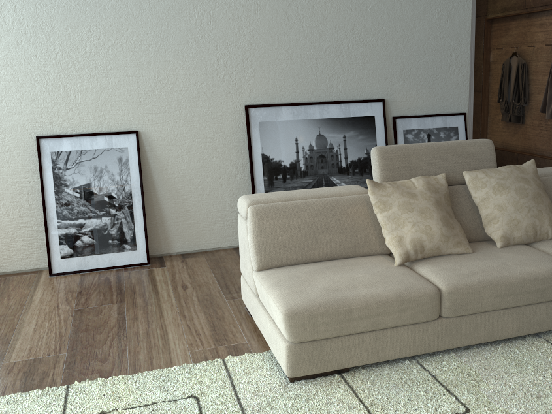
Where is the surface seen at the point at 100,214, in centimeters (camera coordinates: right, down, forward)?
(-127, 5, 427)

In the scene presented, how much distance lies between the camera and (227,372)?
2.70 metres

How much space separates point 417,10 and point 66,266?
3390 millimetres

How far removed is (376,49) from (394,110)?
1.74 feet

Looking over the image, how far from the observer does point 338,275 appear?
2853 mm

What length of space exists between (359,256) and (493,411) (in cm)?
107

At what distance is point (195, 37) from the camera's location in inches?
169

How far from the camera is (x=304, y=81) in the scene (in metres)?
4.57

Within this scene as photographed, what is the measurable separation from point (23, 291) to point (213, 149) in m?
1.66

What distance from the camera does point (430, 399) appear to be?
7.93 feet

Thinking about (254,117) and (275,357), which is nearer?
(275,357)

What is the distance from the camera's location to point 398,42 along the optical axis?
15.4ft

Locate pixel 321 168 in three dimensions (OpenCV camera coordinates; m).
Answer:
(0.37, -0.31, 4.65)

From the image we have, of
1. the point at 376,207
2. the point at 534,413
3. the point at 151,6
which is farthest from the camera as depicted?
the point at 151,6

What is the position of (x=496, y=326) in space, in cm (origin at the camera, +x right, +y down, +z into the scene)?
(108, 58, 282)

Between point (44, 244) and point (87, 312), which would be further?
point (44, 244)

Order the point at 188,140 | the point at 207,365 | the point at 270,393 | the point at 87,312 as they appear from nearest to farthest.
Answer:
the point at 270,393, the point at 207,365, the point at 87,312, the point at 188,140

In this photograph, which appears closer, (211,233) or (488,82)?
(211,233)

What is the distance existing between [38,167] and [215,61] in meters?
1.50

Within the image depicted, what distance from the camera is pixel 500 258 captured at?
118 inches

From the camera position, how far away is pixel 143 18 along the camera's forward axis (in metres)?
4.16

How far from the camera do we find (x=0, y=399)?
8.46ft

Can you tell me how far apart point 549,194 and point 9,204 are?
363cm
